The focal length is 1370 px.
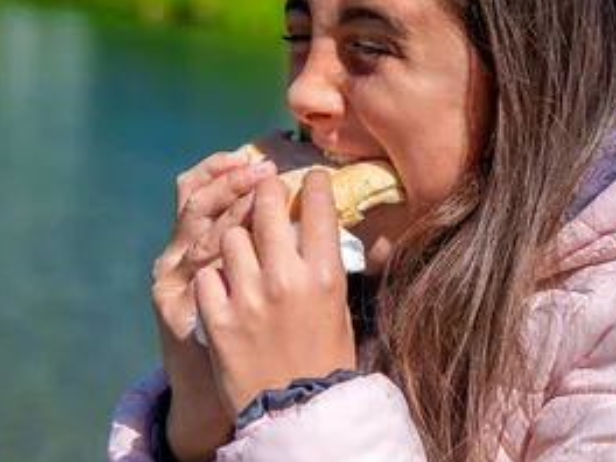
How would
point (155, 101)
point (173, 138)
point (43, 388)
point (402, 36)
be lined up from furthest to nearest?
point (155, 101), point (173, 138), point (43, 388), point (402, 36)

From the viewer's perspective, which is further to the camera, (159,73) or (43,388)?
(159,73)

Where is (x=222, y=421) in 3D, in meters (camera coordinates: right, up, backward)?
(-0.11, -0.24, -1.76)

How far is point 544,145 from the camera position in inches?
67.8

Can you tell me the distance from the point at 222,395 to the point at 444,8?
1.83 ft

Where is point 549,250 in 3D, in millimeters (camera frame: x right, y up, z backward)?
(294, -24, -1657)

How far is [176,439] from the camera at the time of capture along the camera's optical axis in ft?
5.94

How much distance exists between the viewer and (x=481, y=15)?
1709 mm

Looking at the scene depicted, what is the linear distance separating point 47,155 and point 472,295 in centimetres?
918

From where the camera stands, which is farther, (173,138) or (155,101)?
(155,101)

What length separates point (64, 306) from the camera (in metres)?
6.71

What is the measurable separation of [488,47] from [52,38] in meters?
19.4

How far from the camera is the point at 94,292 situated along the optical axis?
698 centimetres

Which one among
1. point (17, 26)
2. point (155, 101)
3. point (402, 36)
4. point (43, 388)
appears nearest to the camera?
point (402, 36)

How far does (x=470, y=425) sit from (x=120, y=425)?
508 millimetres

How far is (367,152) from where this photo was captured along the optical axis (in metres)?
1.79

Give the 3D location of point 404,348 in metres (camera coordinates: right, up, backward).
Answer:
(0.12, -0.15, -1.77)

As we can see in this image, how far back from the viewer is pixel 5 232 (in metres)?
7.95

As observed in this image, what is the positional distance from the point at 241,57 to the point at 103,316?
50.8 feet

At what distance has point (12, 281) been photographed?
7.01 m

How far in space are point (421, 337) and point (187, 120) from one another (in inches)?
457

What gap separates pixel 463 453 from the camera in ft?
5.47

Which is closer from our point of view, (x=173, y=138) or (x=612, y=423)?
(x=612, y=423)
